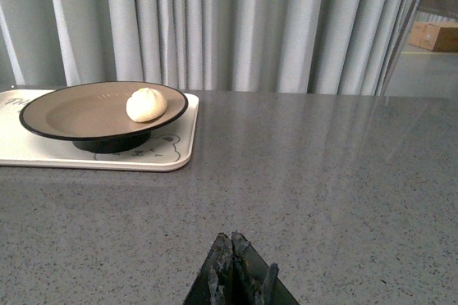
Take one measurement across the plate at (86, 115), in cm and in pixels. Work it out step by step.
Real size ≈ 20.5 cm
Opposite edges: (20, 117), (178, 117)
Apparent size = 178 − 20 = 158 px
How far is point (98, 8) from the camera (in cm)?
66.1
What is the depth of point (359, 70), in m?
0.656
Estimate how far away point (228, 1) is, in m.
0.626
